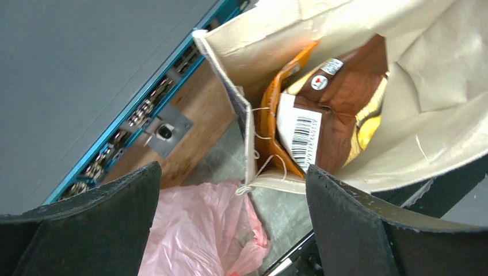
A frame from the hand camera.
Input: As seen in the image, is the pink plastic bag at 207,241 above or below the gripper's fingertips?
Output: below
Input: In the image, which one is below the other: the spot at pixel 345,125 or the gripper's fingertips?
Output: the gripper's fingertips
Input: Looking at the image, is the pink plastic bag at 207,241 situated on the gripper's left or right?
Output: left
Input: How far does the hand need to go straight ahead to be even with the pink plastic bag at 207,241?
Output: about 2.5 centimeters
